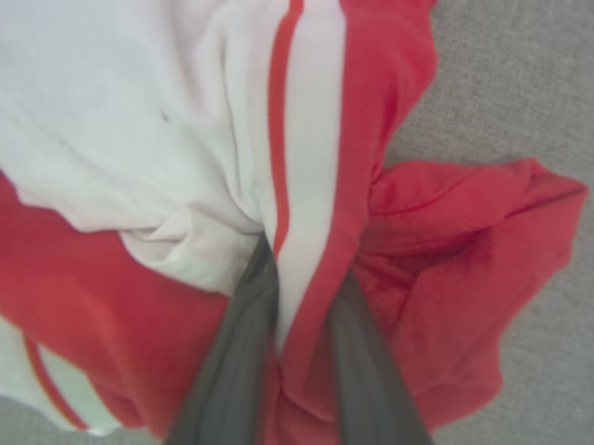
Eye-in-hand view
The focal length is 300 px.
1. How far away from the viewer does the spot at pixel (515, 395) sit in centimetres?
approximately 10.6 cm
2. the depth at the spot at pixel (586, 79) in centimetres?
approximately 8.8 cm
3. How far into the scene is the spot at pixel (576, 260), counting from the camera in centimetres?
approximately 9.7 cm
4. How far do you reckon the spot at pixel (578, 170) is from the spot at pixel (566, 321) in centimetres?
approximately 5.3 cm
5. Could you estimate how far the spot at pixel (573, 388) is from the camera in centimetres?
approximately 10.5 cm
